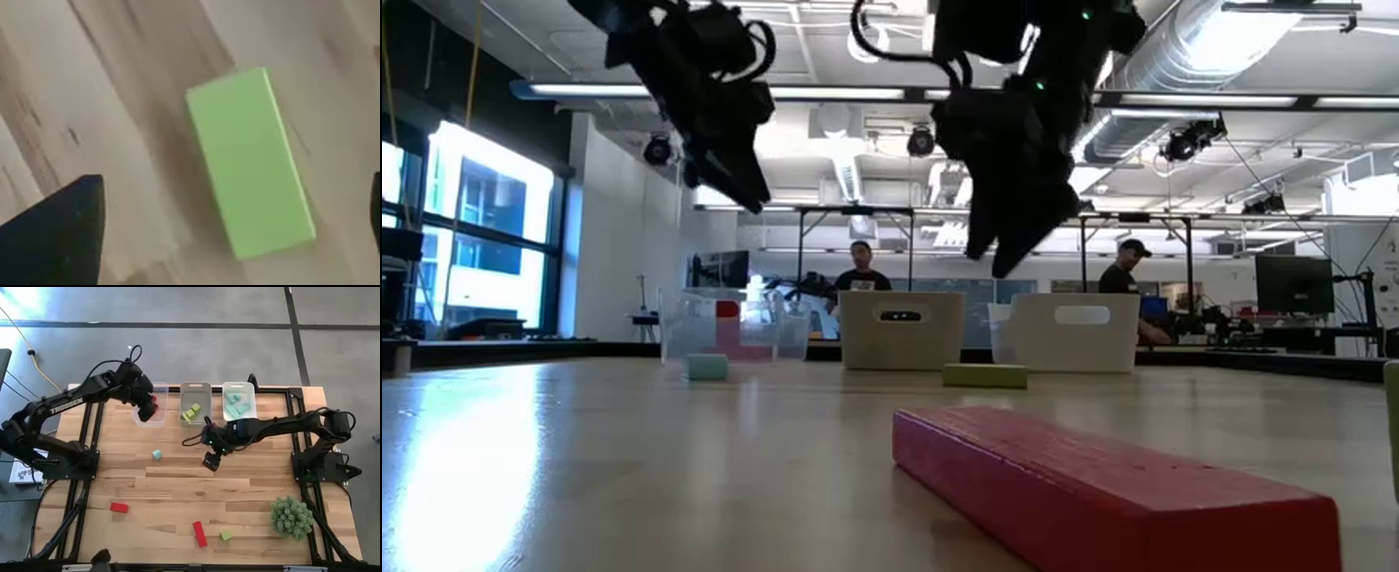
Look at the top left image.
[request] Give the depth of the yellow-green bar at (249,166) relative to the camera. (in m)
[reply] approx. 0.19 m
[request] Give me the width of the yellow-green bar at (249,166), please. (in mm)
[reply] approx. 29 mm
